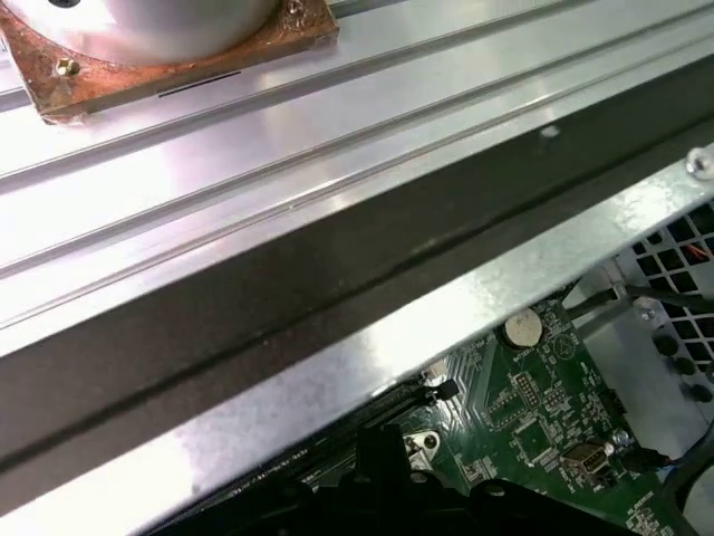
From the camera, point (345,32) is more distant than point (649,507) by 3.5 centimeters.
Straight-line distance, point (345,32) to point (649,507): 29.1 centimeters.
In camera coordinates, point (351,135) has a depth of 23.1 centimeters.
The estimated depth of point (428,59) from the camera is 25.4 centimeters.
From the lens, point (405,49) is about 25.4 centimeters away.
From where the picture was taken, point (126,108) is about 21.2 centimeters away.
